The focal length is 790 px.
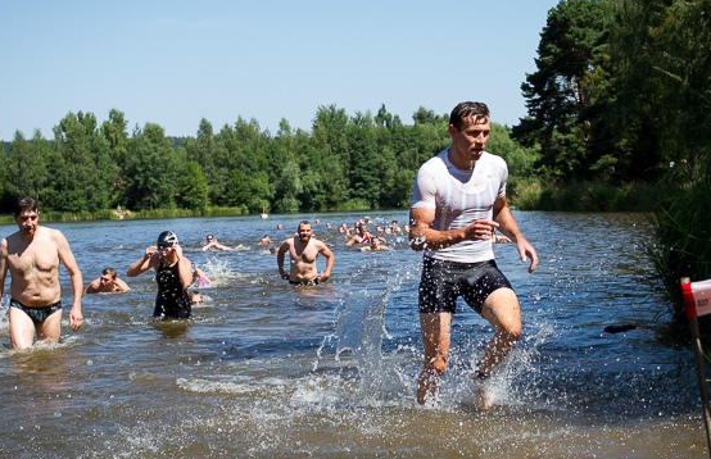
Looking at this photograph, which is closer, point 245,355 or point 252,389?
point 252,389

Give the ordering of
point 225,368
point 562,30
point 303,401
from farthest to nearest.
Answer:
point 562,30 → point 225,368 → point 303,401

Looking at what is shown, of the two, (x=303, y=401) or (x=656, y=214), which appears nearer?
(x=303, y=401)

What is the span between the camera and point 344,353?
334 inches

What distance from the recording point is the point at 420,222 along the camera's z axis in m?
5.06

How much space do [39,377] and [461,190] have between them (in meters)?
4.66

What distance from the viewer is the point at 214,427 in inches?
217

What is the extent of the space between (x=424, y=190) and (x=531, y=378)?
253 centimetres

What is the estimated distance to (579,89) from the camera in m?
60.7

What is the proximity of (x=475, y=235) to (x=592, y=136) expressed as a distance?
5346cm

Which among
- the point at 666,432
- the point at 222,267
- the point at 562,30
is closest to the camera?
the point at 666,432

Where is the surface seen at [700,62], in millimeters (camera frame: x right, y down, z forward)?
(9601, -4663, 22299)

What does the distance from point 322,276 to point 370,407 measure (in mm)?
8720

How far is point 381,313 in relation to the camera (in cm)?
723

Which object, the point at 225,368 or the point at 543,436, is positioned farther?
the point at 225,368

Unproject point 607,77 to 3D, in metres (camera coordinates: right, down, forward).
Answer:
(16.76, -10.10, 53.02)

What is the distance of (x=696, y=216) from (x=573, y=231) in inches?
933

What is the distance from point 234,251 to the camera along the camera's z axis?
28.1 metres

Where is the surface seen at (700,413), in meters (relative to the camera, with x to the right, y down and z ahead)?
(2.34, 1.25, 5.38)

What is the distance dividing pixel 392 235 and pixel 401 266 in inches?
597

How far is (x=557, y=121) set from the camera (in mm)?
60322

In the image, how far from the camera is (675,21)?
83.2 feet

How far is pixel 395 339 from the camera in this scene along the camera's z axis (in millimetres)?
9318
